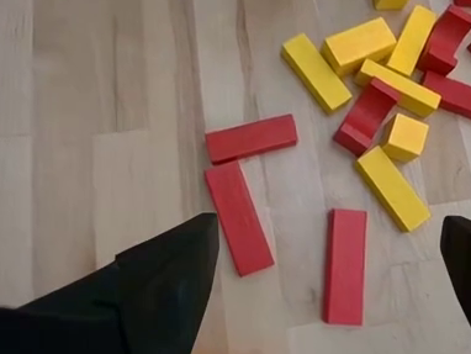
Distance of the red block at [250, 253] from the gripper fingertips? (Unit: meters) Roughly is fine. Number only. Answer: 0.22
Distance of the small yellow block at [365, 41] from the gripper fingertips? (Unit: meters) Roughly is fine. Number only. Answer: 0.28
